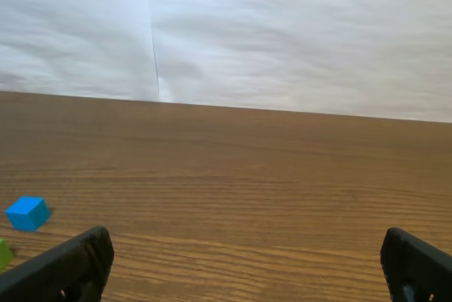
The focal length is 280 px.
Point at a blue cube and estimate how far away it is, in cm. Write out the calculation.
Location: (29, 212)
Edge pixels: (17, 200), (39, 225)
Apparent size = sqrt((39 - 17)^2 + (225 - 200)^2) = 33 px
Actual size ≈ 3.8 cm
Distance = focal length * actual size / apparent size = 280 * 3.8 / 33 = 32.2 cm
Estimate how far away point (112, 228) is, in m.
0.323
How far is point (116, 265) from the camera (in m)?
0.282
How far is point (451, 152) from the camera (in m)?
0.510
